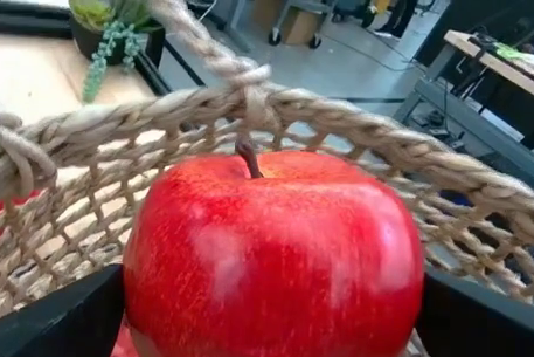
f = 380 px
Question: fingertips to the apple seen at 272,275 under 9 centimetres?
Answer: Yep

